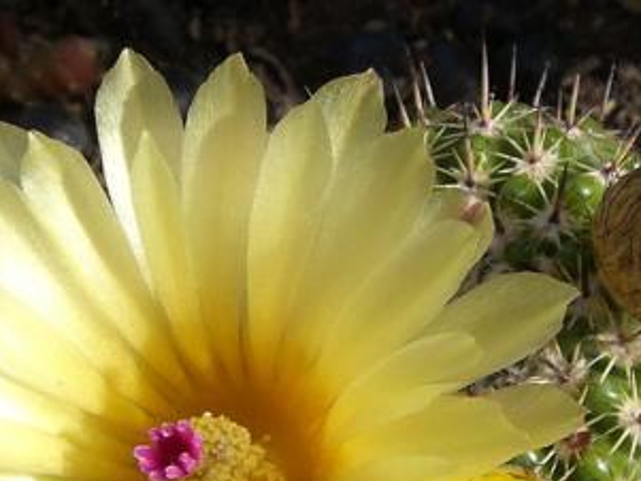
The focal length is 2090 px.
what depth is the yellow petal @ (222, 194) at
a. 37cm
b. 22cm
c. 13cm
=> b
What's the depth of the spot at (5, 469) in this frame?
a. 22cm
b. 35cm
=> a
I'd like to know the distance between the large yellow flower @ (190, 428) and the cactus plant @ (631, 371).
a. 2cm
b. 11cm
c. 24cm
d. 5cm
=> d
